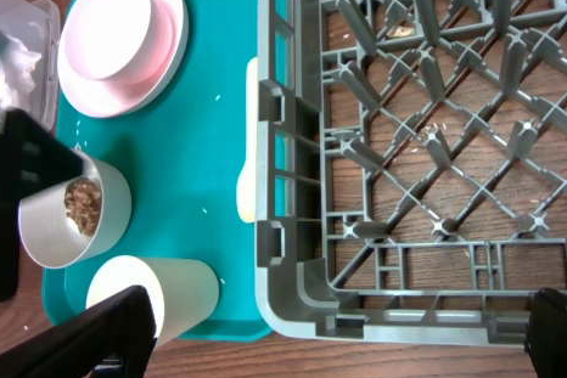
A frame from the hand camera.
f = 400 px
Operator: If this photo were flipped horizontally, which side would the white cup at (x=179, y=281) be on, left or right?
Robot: right
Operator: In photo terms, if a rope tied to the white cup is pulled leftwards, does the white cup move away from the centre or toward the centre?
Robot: away from the centre
